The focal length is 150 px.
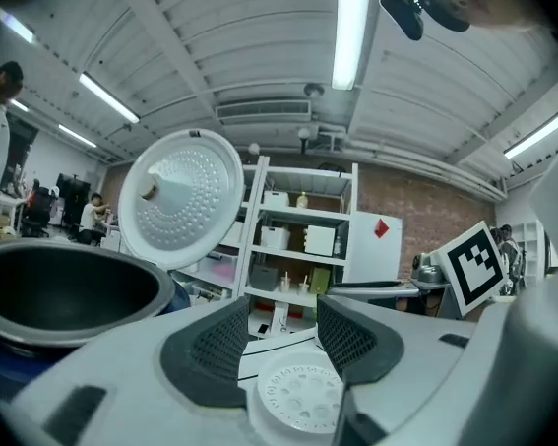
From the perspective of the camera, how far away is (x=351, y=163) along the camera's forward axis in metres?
2.077

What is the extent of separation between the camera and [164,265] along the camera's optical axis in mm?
194

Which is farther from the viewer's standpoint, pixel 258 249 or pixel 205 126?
pixel 205 126

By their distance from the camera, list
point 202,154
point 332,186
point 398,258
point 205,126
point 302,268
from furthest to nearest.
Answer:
point 205,126 → point 302,268 → point 332,186 → point 398,258 → point 202,154

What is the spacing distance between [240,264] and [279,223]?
860 mm

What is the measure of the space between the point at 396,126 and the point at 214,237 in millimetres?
2575

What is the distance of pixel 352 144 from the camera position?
1686mm

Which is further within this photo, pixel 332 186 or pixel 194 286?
pixel 332 186

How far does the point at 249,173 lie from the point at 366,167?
5.792 ft

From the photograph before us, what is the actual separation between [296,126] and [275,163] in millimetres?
680

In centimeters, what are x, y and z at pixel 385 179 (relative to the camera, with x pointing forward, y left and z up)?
(196.5, -164.0, 67.2)

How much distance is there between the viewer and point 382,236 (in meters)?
1.276

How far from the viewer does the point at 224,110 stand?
1.621m

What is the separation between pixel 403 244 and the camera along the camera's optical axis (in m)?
1.761

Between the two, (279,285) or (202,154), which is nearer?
(202,154)

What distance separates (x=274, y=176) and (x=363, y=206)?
1.336 m

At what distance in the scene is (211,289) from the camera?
1.557 metres

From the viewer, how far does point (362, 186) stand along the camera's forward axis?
2009mm

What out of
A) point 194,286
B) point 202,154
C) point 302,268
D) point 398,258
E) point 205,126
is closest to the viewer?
point 202,154

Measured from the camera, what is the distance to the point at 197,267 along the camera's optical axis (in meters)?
1.438

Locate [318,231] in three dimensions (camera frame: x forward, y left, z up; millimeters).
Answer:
(1358, -367, -83)

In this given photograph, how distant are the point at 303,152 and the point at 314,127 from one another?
347 millimetres

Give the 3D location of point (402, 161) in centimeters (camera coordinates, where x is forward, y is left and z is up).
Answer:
(165.9, -173.7, 86.7)
